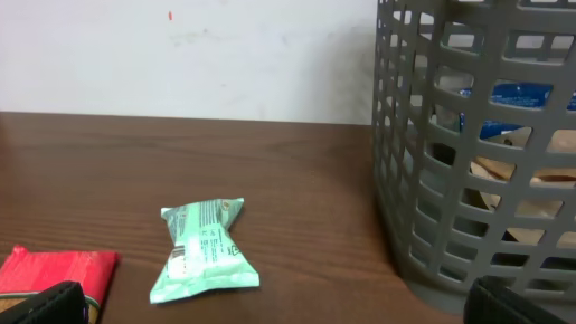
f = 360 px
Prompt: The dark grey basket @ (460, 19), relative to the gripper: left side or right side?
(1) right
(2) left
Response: 1

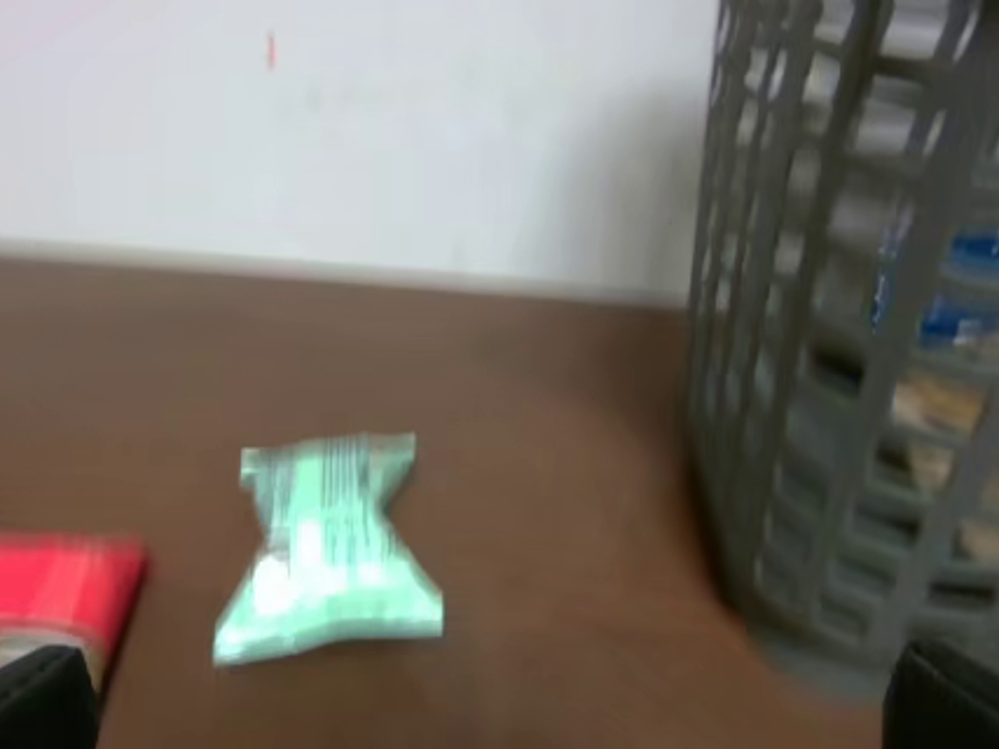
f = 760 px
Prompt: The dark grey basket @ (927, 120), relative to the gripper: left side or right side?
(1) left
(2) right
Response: 2

